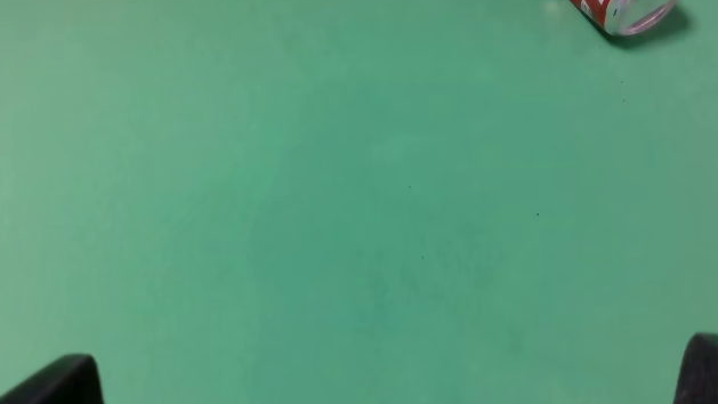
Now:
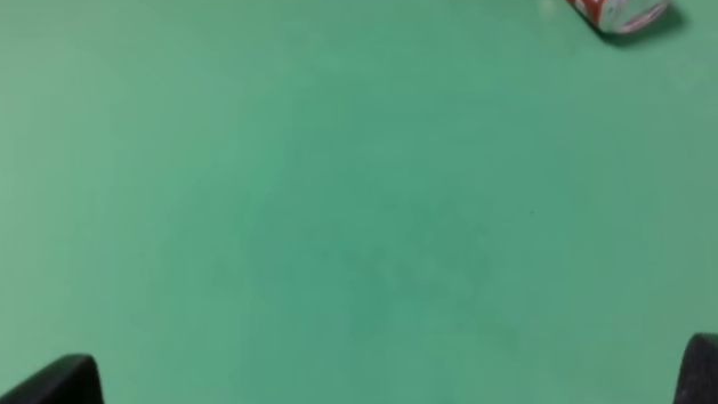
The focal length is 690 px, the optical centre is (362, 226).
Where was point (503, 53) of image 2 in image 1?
[508, 55]
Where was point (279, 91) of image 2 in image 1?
[282, 93]
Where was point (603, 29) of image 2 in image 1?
[608, 31]
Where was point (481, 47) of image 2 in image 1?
[485, 49]
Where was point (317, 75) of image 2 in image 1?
[321, 78]
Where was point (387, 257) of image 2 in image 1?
[390, 260]
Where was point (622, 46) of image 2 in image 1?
[628, 49]
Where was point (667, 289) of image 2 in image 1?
[672, 293]
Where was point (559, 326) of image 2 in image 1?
[564, 331]
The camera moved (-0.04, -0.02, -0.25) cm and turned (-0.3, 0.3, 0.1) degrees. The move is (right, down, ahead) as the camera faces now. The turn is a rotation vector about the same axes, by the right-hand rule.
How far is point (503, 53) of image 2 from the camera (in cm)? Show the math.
Match in image 1: (508, 55)
Lens distortion: small
Without the rotation = (508, 55) rotated by (0.3, -0.3, -0.1) degrees = (504, 51)
Disparity in y = 51 − 53 = -2 px, too small to triangulate
Depth ≈ 43.8 cm
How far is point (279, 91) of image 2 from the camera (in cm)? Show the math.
Match in image 1: (282, 93)
Lens distortion: small
Without the rotation = (282, 93) rotated by (0.3, -0.3, -0.1) degrees = (278, 89)
Disparity in y = 89 − 91 = -2 px, too small to triangulate
Depth ≈ 42.6 cm
